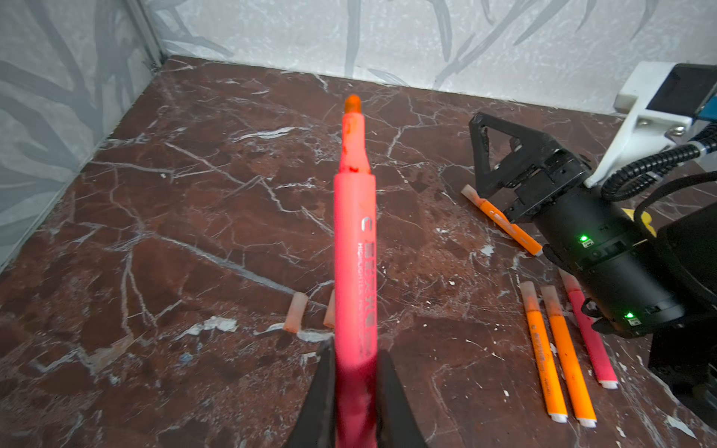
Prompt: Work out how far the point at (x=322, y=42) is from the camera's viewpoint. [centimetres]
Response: The point at (x=322, y=42) lies at roughly 51.4 centimetres from the camera.

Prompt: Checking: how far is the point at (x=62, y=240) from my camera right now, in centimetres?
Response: The distance between the lens and the point at (x=62, y=240) is 27.8 centimetres.

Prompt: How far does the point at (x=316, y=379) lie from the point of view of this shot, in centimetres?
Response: From the lens, the point at (x=316, y=379) is about 7.3 centimetres away.

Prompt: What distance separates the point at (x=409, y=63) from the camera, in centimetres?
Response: The point at (x=409, y=63) has a depth from the camera of 54.8 centimetres.

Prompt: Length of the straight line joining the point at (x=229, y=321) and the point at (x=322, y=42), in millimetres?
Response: The direct distance between the point at (x=229, y=321) and the point at (x=322, y=42) works out to 511 millimetres.

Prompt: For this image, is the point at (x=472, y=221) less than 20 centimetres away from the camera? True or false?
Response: false

